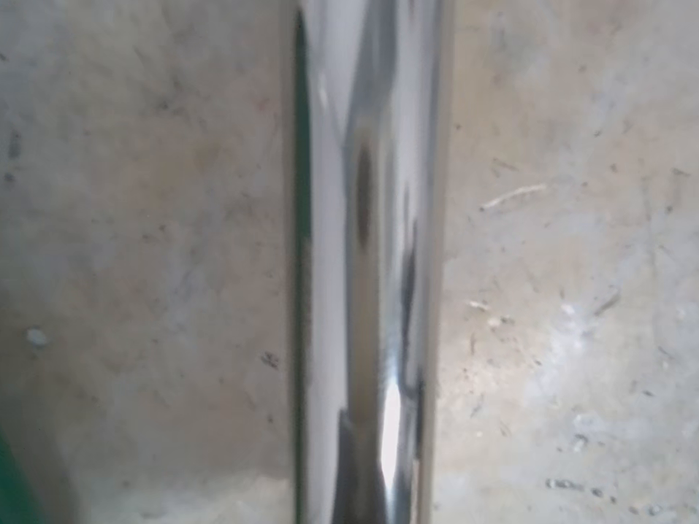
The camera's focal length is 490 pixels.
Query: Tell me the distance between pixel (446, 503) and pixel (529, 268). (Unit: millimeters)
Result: 56
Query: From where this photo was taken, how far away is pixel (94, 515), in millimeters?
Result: 103
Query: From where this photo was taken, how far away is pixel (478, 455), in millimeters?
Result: 114
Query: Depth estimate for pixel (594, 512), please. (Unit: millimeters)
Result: 123
